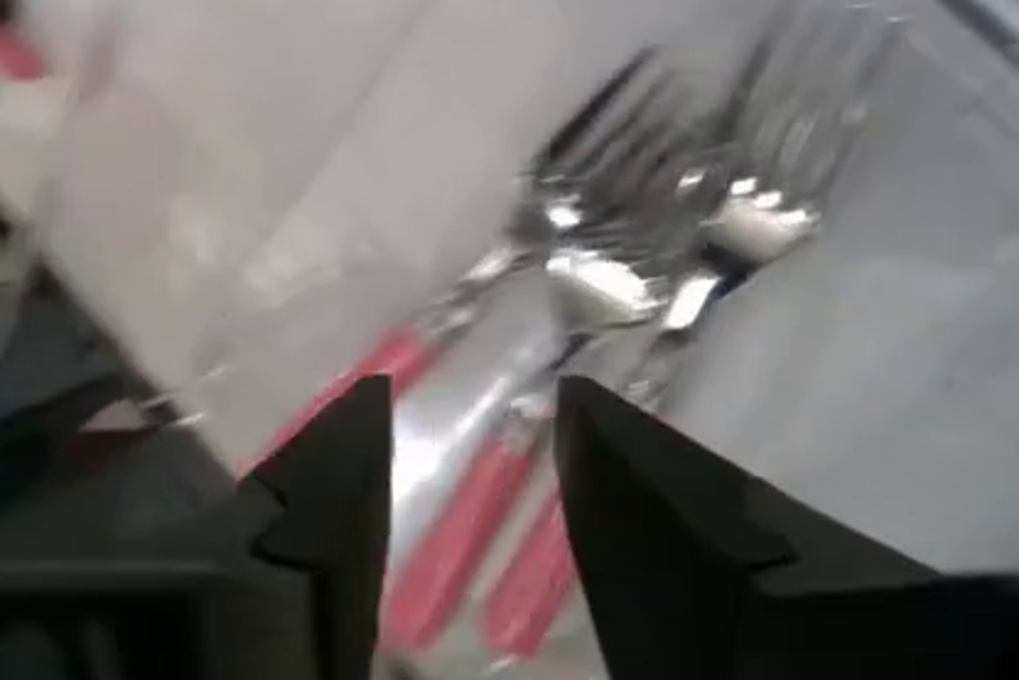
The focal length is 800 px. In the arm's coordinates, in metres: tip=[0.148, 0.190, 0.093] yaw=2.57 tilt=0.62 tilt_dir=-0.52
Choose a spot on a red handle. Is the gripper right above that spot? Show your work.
Red handle: pixel (472, 531)
Going straight down, the gripper lands at: (684, 234)
Gap right in the image ≈ -0.042 m
Gap up in the image ≈ -0.095 m
Image right, in the arm's axes = (cos(yaw), sin(yaw)) = (cos(2.57), sin(2.57)) = (-0.841, 0.541)
Image up, in the arm's axes = (-sin(yaw), cos(yaw)) = (-0.541, -0.841)
Move = gap right * image right + gap up * image up = -0.042 * (-0.841, 0.541) + (-0.095) * (-0.541, -0.841) = (0.087, 0.057) m
New position = tip + move = (0.148, 0.190) + (0.087, 0.057) = (0.235, 0.247) m
Length of the move = sqrt(0.087^2 + 0.057^2) = 0.104 m
Lined up (within 0.02 m)? 0.104 >= 0.02, so no
